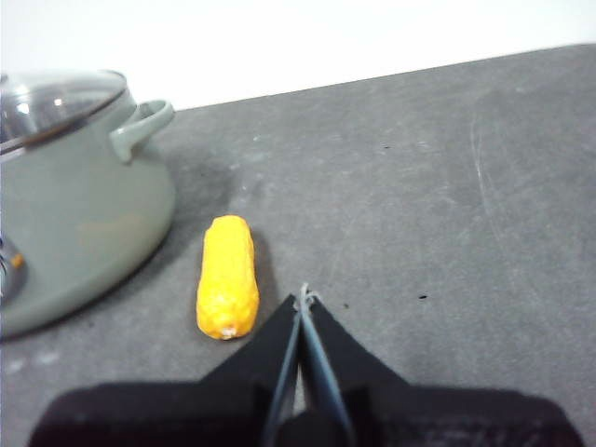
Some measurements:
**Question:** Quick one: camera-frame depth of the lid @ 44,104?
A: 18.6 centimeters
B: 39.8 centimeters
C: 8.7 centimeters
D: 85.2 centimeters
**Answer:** B

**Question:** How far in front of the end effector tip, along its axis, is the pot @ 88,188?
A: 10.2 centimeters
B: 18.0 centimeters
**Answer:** B

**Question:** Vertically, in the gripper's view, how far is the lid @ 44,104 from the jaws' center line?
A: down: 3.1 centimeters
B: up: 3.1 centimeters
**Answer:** B

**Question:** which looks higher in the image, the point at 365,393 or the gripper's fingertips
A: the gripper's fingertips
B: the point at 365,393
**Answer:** A

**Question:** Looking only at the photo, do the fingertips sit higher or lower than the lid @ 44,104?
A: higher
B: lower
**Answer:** B

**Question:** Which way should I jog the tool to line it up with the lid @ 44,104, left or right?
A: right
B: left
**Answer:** B

